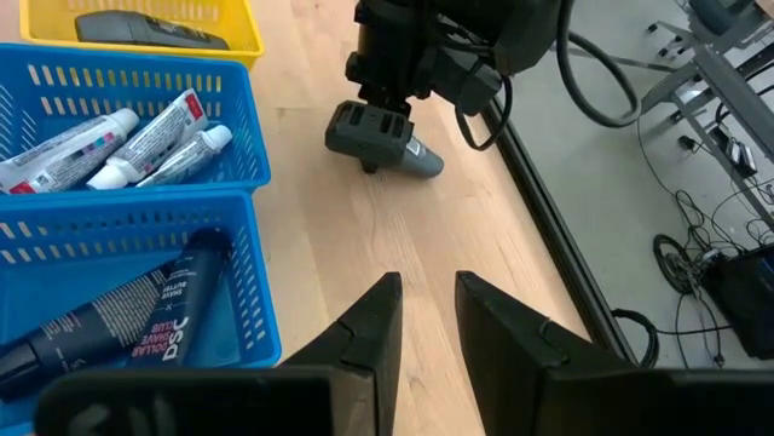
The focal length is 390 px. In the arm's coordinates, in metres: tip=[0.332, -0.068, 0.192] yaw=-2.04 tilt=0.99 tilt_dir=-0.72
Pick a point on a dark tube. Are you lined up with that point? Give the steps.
Dark tube: pixel (162, 345)
Going straight down, the gripper lands at: (303, 396)
Error right in the image ≈ -0.085 m
Error up in the image ≈ 0.014 m
Image right, in the arm's axes = (cos(yaw), sin(yaw)) = (cos(-2.04), sin(-2.04)) = (-0.452, -0.892)
Image up, in the arm's axes = (-sin(yaw), cos(yaw)) = (0.892, -0.452)
Move = error right * image right + error up * image up = -0.085 * (-0.452, -0.892) + 0.014 * (0.892, -0.452) = (0.051, 0.069) m
Goal = tip + move = (0.332, -0.068) + (0.051, 0.069) = (0.383, 0.001) m
Distance to move = sqrt(0.051^2 + 0.069^2) = 0.086 m
Lined up (within 0.02 m)? 0.086 >= 0.02, so no
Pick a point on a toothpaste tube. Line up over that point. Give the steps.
Toothpaste tube: pixel (138, 158)
Going straight down, the gripper lands at: (303, 396)
Error right in the image ≈ -0.139 m
Error up in the image ≈ 0.141 m
Image right, in the arm's axes = (cos(yaw), sin(yaw)) = (cos(-2.04), sin(-2.04)) = (-0.452, -0.892)
Image up, in the arm's axes = (-sin(yaw), cos(yaw)) = (0.892, -0.452)
Move = error right * image right + error up * image up = -0.139 * (-0.452, -0.892) + 0.141 * (0.892, -0.452) = (0.189, 0.060) m
Goal = tip + move = (0.332, -0.068) + (0.189, 0.060) = (0.521, -0.008) m
Distance to move = sqrt(0.189^2 + 0.060^2) = 0.198 m
Lined up before moving (within 0.02 m)? 0.198 >= 0.02, so no
